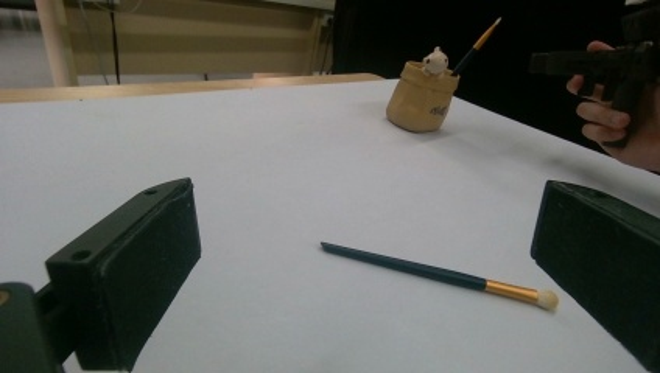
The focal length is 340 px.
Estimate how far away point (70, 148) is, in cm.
26.4
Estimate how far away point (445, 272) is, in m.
0.219
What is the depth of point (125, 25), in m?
1.323
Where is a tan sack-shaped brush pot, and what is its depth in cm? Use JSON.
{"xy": [417, 106], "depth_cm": 43.1}
